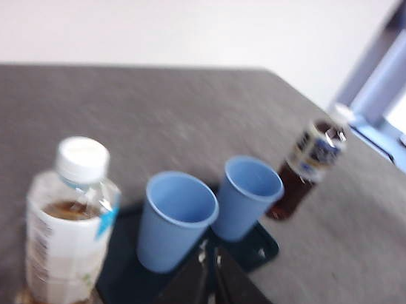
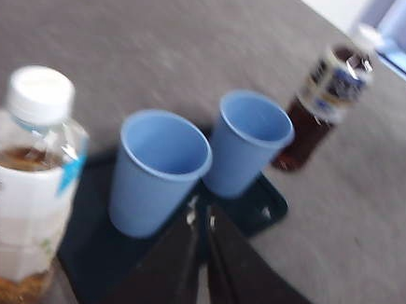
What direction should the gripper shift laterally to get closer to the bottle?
left
